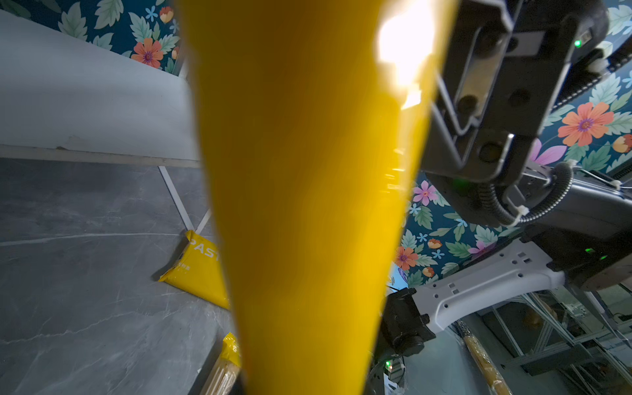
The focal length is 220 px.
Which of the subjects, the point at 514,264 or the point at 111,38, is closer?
the point at 514,264

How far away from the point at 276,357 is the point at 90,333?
11.49 inches

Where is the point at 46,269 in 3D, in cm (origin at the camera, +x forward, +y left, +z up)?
(24.6, 28.8, -7.3)

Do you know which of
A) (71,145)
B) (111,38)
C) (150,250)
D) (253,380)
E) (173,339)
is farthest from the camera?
(111,38)

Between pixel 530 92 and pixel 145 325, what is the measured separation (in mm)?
382

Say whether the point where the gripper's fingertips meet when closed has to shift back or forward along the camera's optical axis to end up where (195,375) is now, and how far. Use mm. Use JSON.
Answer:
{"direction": "forward", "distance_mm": 172}

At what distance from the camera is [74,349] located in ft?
0.724

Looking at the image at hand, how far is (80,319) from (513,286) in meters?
0.558

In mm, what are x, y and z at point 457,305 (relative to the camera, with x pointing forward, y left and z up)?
(351, -247, -158)

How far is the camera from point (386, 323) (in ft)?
1.301

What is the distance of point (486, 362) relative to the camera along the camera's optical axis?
0.659m

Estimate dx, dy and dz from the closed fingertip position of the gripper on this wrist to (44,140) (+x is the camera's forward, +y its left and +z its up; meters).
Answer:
(0.076, 0.200, 0.094)

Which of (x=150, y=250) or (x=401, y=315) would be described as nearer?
(x=150, y=250)

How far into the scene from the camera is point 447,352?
631mm

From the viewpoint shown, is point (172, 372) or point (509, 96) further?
point (172, 372)

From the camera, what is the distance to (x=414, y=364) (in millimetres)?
512

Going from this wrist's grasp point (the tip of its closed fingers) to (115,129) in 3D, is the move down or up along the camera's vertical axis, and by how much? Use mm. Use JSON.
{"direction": "up", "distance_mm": 116}

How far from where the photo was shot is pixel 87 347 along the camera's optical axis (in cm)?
22.7

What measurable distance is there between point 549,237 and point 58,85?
2.033 feet

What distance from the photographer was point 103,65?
10.75 inches

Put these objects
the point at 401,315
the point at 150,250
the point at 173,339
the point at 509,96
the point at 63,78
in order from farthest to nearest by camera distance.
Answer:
the point at 401,315
the point at 150,250
the point at 173,339
the point at 63,78
the point at 509,96

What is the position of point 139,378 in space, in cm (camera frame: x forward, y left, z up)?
(23.7, 17.6, -18.0)

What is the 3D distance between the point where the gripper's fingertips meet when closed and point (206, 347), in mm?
271

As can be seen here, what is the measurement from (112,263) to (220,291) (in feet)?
0.464

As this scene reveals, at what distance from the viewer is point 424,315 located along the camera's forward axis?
368 millimetres

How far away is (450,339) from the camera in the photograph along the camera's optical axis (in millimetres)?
691

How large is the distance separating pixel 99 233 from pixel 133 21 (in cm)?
44.2
